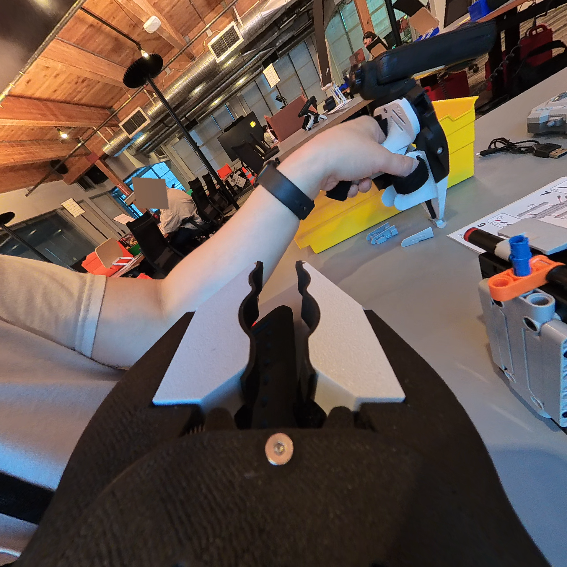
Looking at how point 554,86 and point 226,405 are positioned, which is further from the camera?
point 554,86

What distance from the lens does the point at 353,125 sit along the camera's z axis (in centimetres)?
23.5

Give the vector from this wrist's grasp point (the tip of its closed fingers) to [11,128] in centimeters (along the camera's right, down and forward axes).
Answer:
(-489.2, -277.7, 412.4)

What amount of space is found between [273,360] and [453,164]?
373 millimetres

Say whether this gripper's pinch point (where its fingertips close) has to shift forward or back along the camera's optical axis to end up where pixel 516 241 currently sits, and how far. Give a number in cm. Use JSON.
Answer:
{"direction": "back", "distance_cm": 6.5}

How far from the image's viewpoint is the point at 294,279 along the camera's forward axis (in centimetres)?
41.7

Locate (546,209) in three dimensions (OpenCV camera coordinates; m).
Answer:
(0.268, -0.075, 0.242)

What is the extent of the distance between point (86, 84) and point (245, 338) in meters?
6.93

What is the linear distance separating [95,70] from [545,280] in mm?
5980

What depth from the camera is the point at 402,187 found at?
0.27 meters

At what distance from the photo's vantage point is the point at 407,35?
11.120 ft

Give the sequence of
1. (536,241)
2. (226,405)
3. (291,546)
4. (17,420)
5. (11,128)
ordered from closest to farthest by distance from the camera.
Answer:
(291,546) < (226,405) < (536,241) < (17,420) < (11,128)

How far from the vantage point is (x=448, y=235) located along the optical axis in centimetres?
29.2

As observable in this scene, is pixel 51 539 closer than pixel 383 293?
Yes

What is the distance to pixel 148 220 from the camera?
2206mm

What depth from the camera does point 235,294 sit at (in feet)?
0.34

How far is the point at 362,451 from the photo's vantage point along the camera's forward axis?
0.05 metres

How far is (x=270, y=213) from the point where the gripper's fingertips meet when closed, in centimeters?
10.8

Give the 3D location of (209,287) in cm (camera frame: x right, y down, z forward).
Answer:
(-8.3, 0.4, 26.8)

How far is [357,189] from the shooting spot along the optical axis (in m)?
0.28

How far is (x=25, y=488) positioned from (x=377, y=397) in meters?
0.29

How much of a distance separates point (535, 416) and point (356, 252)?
10.50 inches

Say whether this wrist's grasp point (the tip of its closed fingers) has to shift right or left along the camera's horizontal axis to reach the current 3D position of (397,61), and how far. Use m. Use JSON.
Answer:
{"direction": "right", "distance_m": 0.107}

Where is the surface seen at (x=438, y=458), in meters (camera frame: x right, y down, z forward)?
(0.034, 0.038, 0.052)

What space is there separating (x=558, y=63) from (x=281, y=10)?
527.1 cm

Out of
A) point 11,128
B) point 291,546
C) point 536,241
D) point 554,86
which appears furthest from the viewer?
point 11,128

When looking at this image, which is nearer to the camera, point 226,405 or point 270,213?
point 226,405
